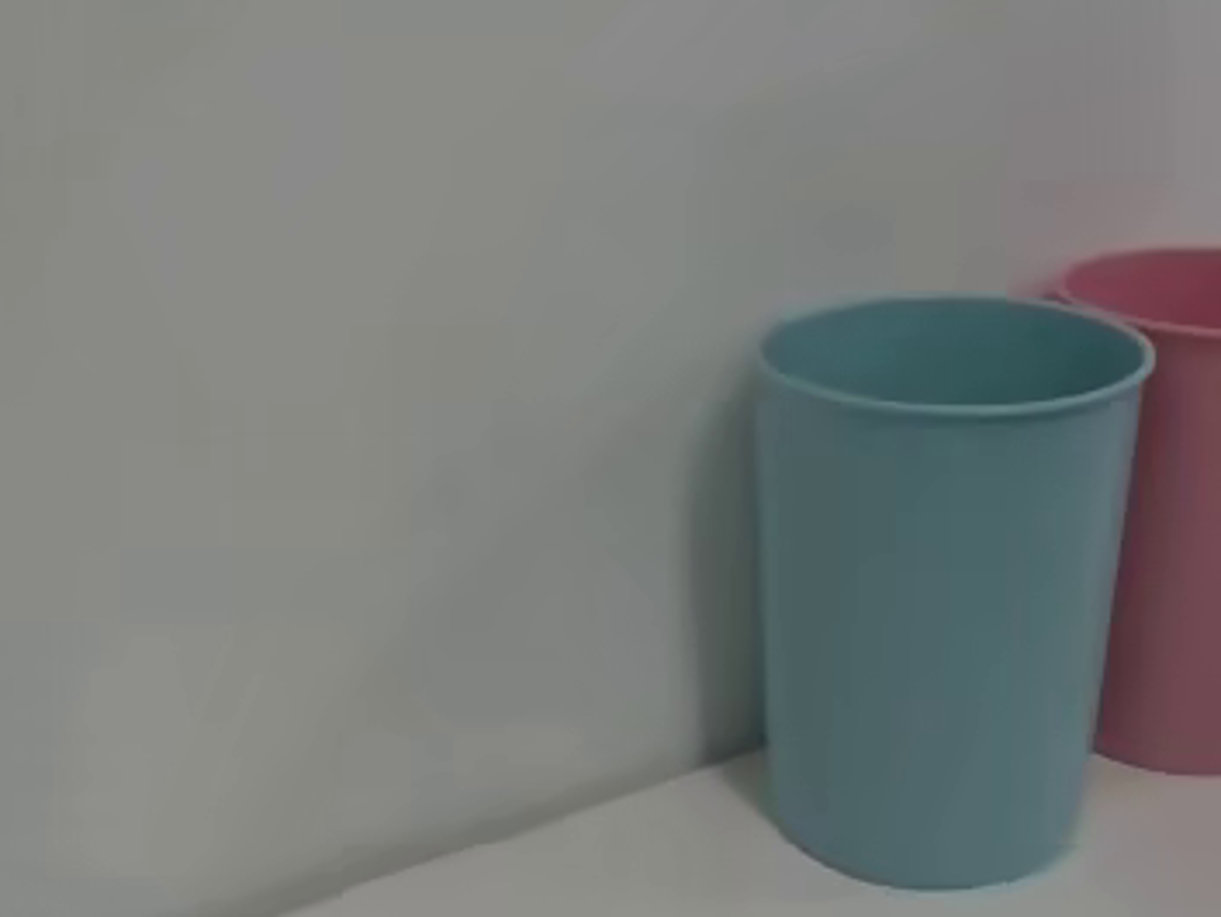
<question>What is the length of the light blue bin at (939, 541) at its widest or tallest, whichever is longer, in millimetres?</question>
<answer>267mm or so.</answer>
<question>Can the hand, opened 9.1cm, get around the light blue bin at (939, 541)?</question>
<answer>no</answer>
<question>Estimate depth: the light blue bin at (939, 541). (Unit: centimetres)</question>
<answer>Looks like 52.5cm.</answer>
